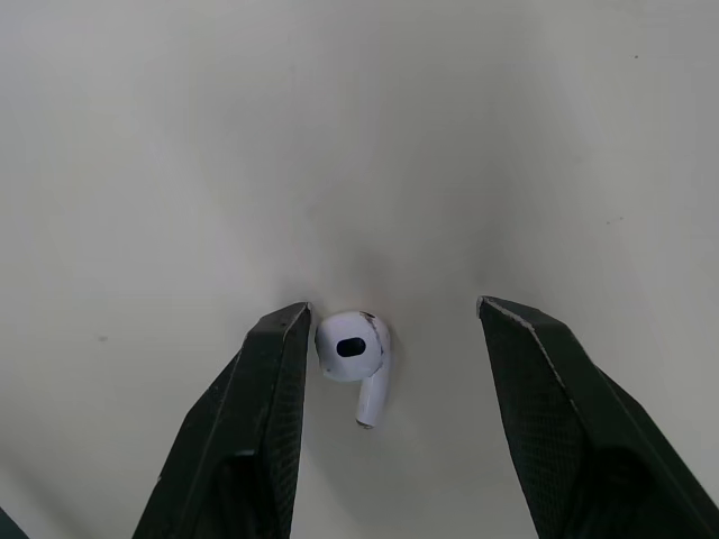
the spot at 193,303 distance from viewpoint:
10.3 centimetres
the spot at 309,128 distance from lens:
9.4 centimetres
camera range to the spot at 436,211:
10.1 centimetres
lens-to-loose white earbud located at 354,357 distance:
10.0 centimetres
estimated depth of the spot at 370,228:
10.1 centimetres
the spot at 547,502 z-depth:
6.9 centimetres
deeper of the spot at 419,293 and the spot at 251,414:
the spot at 419,293
